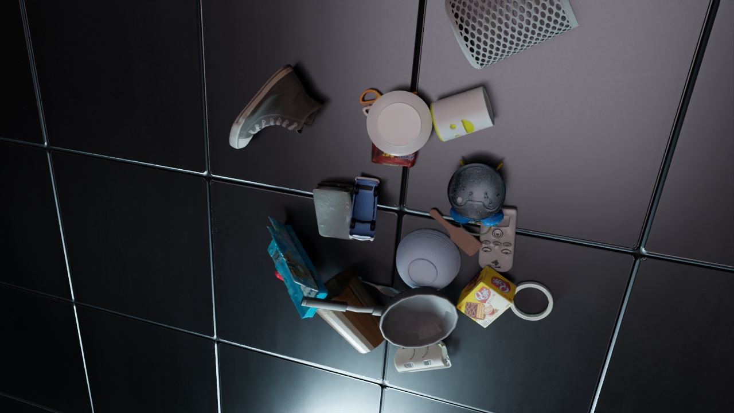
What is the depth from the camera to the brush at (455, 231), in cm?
116.5
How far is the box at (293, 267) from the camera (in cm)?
121.5
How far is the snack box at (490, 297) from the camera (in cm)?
116.6
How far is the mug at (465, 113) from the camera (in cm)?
103.7
